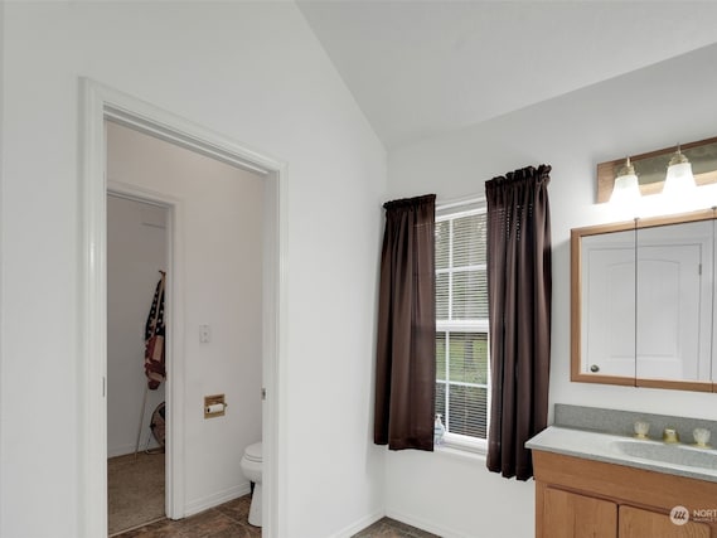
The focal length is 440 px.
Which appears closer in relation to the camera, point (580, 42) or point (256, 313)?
point (580, 42)

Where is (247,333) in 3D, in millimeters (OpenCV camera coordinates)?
(-839, 487, 3348)

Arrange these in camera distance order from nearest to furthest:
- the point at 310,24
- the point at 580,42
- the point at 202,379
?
the point at 580,42 → the point at 310,24 → the point at 202,379

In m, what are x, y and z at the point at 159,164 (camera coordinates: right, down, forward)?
(-1.29, -0.68, 2.86)

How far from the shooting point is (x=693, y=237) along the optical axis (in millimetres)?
1907

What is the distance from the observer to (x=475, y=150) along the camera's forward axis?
264 cm

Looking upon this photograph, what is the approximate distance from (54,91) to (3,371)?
888 mm

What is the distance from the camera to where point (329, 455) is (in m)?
2.51

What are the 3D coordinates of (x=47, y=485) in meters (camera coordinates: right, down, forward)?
(-0.97, 0.68, 1.39)

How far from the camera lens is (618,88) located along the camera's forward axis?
2.15 m

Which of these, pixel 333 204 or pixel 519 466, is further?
pixel 333 204

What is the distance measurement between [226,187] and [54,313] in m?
1.98

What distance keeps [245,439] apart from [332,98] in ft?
8.07

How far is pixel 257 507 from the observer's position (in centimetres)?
275

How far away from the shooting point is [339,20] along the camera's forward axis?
7.72ft

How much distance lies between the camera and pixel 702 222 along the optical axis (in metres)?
1.88

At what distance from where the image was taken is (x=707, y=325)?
186 cm

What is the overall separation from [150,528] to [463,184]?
283 cm

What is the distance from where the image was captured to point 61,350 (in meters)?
1.43

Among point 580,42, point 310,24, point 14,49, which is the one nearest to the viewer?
point 14,49

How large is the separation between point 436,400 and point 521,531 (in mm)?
814

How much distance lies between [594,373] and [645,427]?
0.98 feet

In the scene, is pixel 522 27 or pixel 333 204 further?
pixel 333 204
